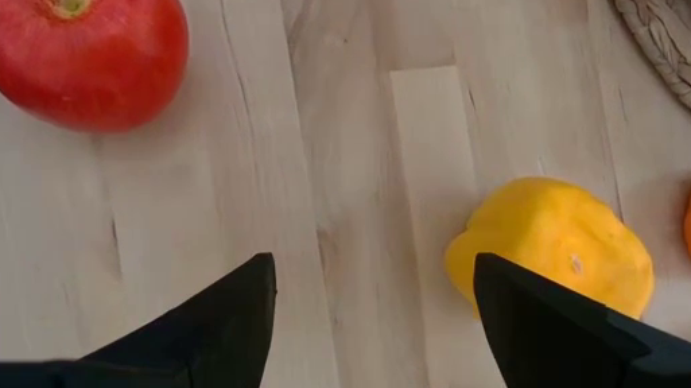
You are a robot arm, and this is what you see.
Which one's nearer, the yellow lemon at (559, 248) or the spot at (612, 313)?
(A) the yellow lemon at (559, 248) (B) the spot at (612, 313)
B
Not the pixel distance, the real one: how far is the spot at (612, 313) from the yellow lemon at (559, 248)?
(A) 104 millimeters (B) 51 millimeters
A
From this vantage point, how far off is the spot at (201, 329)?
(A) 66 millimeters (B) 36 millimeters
A
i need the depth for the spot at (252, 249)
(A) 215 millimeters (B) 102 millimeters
A
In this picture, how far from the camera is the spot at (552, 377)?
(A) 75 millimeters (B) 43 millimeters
A
